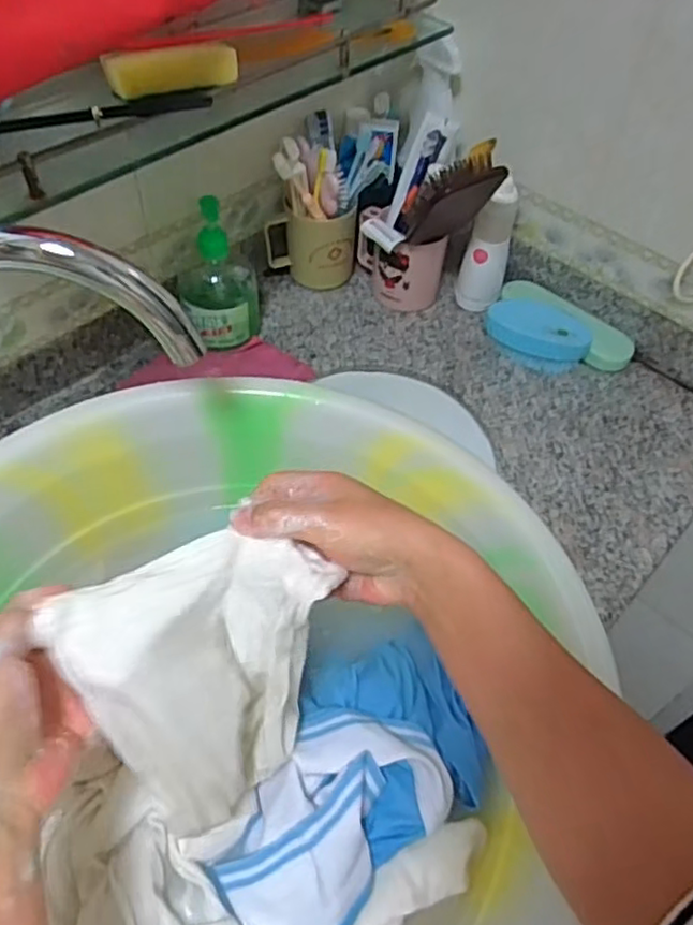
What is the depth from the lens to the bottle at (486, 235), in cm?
81.1
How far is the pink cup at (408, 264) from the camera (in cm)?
84.3
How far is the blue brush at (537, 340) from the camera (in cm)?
79.2
